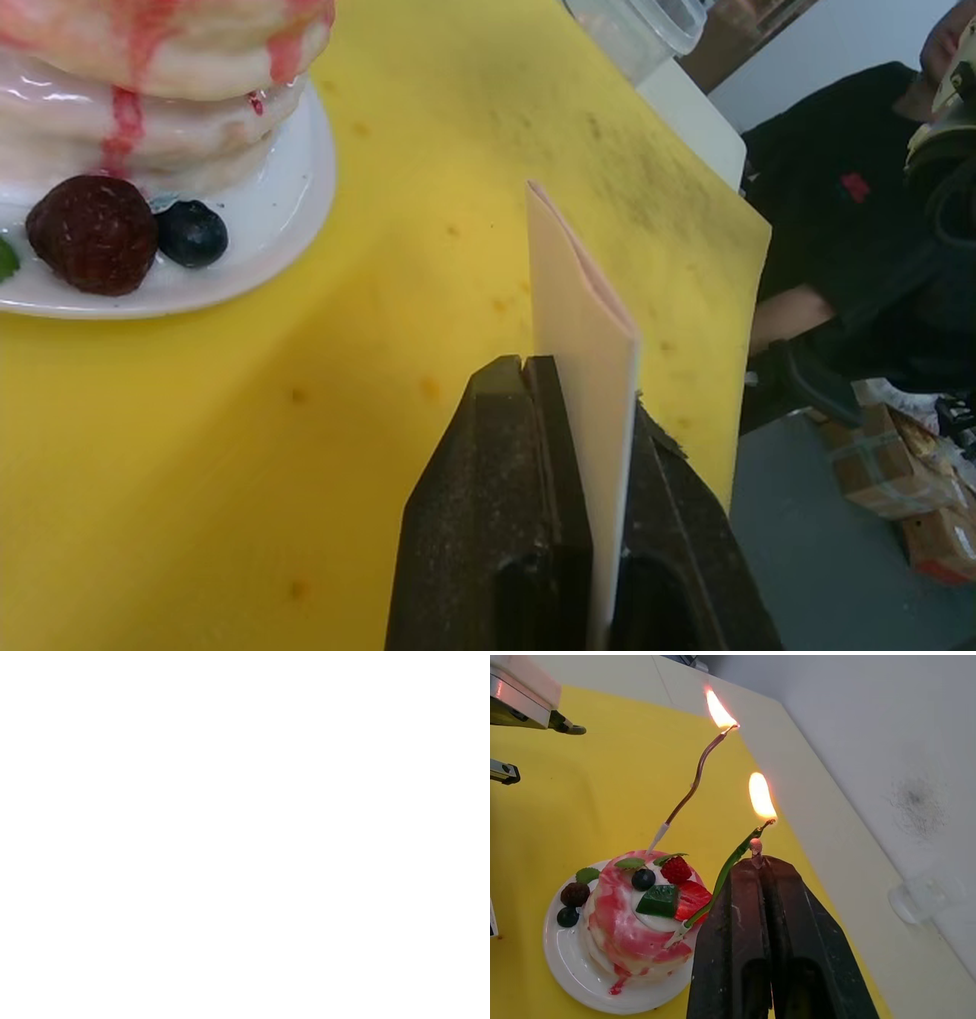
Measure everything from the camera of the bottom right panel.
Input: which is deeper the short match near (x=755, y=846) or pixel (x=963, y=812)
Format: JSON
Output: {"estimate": "pixel (x=963, y=812)"}
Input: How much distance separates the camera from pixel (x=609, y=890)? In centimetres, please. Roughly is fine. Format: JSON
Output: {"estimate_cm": 18}
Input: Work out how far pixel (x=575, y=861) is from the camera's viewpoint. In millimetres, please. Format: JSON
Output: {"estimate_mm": 250}
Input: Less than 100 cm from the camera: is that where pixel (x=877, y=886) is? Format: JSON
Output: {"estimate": true}
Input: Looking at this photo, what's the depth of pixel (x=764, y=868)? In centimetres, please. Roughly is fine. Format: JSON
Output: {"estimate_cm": 8}
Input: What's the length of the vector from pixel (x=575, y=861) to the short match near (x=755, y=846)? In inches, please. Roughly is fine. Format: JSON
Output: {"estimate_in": 8}
